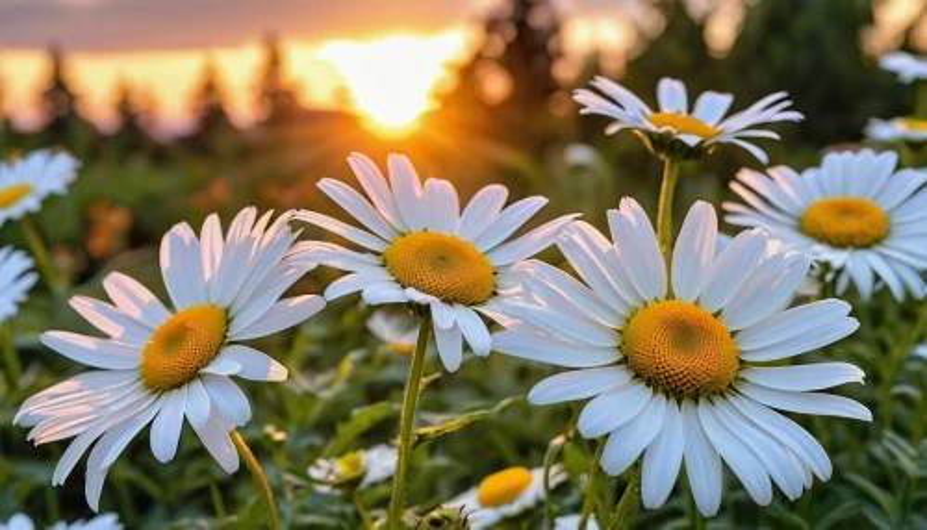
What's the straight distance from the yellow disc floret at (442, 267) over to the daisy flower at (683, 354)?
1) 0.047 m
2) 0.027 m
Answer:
1)
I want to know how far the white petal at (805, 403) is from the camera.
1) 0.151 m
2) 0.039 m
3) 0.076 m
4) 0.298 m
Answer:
4)
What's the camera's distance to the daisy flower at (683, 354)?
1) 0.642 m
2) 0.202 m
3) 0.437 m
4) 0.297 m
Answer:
4)
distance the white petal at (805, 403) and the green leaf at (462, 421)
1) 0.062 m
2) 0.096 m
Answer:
1)
